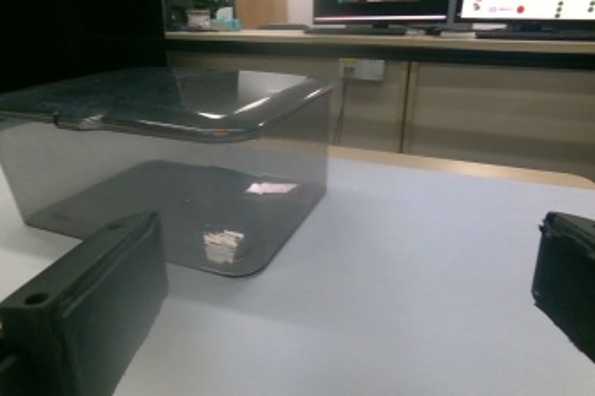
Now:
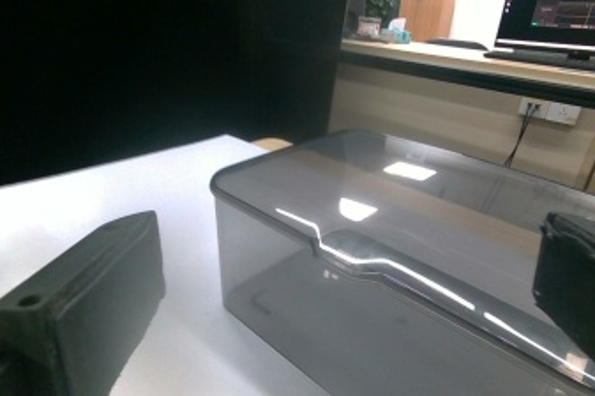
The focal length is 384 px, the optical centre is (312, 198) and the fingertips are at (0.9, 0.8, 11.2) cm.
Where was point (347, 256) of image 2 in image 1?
[80, 117]
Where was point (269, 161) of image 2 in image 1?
[40, 87]
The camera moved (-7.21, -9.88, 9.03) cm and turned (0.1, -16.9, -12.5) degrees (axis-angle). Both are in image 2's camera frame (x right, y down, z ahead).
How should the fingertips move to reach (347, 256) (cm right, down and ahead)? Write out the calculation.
Match in image 1: (80, 117)
Lens distortion: small
Corrected for the turn = (80, 117) rotated by (-0.1, 16.9, 12.5) degrees = (233, 95)
Shift in y = 95 − 256 = -161 px
Pixels from centre = 95 − 198 = -103 px
Depth = (focal length × move down − pixels from centre × move ahead) ÷ shift = (384 × (-9.88) − (-103) × 9.03) ÷ (-161) = (-3793.92 − (-930.09)) ÷ (-161) = -2863.83 ÷ (-161) = 17.8 cm
Right of the camera = (x − centre x) × depth ÷ focal length = (347 − 312) × 17.8 ÷ 384 = 1.6 cm
Down from the camera = (y − centre y) × depth ÷ focal length = (256 − 198) × 17.8 ÷ 384 = 2.7 cm
From the fingertips = (right, down, depth) − fingertips = (1.6, 2.7, 17.8) − (0.9, 0.8, 11.2) = (0.7, 1.9, 6.6) cm
Would closing now pinch that exact spot? no
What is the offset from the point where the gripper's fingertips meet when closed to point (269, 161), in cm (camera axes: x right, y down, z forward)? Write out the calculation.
Match in image 1: (40, 87)
Lens distortion: small
Corrected for the turn = (40, 87) rotated by (-0.1, 16.9, 12.5) degrees = (208, 65)
Shift in y = 65 − 161 = -96 px
Pixels from centre = 65 − 198 = -133 px
Depth = (focal length × move down − pixels from centre × move ahead) ÷ shift = (384 × (-9.88) − (-133) × 9.03) ÷ (-96) = (-3793.92 − (-1200.99)) ÷ (-96) = -2592.93 ÷ (-96) = 27.0 cm
Right of the camera = (x − centre x) × depth ÷ focal length = (269 − 312) × 27.0 ÷ 384 = -3.0 cm
Down from the camera = (y − centre y) × depth ÷ focal length = (161 − 198) × 27.0 ÷ 384 = -2.6 cm
From the fingertips = (right, down, depth) − fingertips = (-3.0, -2.6, 27.0) − (0.9, 0.8, 11.2) = (-3.9, -3.4, 15.8) cm
Would closing now pinch that exact spot? no
